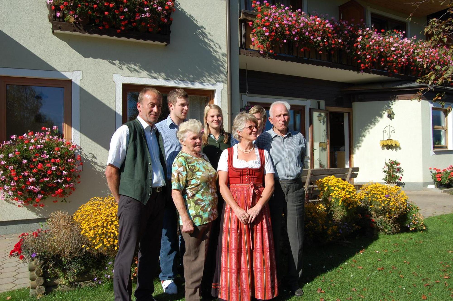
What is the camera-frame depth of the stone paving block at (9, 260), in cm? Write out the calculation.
Opposite edges: (0, 262), (21, 261)
Actual size across the view ≈ 27.6 cm
Size in the image = √((21 − 0)² + (262 − 261)²) = 21 px
Focal length ≈ 340 px
Depth = focal length × actual size ÷ size in the image = 340 × 27.6 ÷ 21 = 446.9 cm
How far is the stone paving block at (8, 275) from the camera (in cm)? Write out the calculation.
Opposite edges: (0, 275), (16, 275)
Actual size across the view ≈ 19.3 cm
Size in the image = 16 − 0 = 16 px
Depth = focal length × actual size ÷ size in the image = 340 × 19.3 ÷ 16 = 410.1 cm
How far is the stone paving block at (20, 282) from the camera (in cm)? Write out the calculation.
Opposite edges: (12, 282), (29, 282)
Actual size across the view ≈ 18.2 cm
Size in the image = 29 − 12 = 17 px
Depth = focal length × actual size ÷ size in the image = 340 × 18.2 ÷ 17 = 364.0 cm
